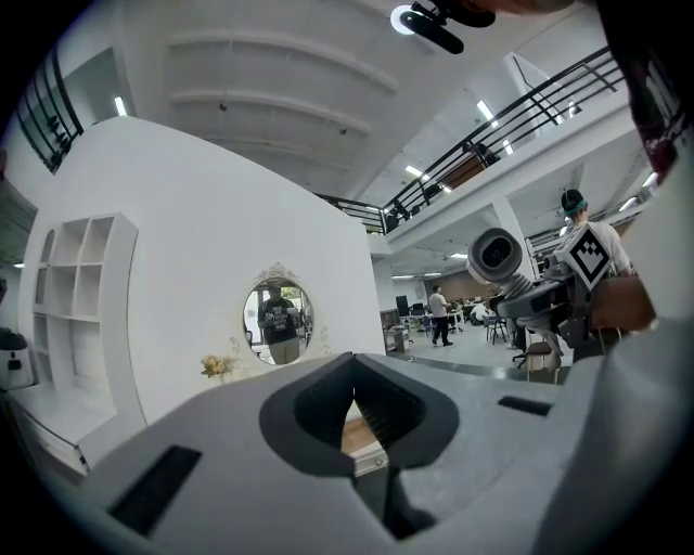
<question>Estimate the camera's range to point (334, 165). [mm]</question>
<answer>4432</answer>
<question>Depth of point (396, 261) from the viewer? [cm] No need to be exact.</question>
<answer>469</answer>
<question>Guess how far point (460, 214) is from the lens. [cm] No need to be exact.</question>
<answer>225</answer>
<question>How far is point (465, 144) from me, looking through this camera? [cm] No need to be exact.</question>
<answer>200</answer>
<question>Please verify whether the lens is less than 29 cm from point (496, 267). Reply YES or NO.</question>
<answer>YES</answer>
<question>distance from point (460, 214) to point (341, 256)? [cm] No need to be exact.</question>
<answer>225</answer>
